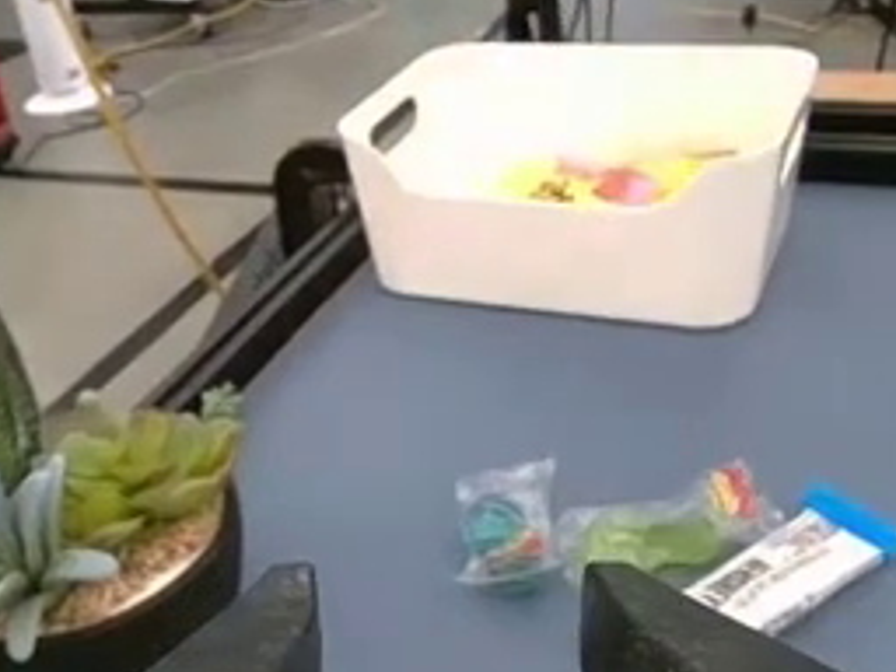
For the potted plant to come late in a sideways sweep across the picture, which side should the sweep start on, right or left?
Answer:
right
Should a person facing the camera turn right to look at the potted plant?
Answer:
yes
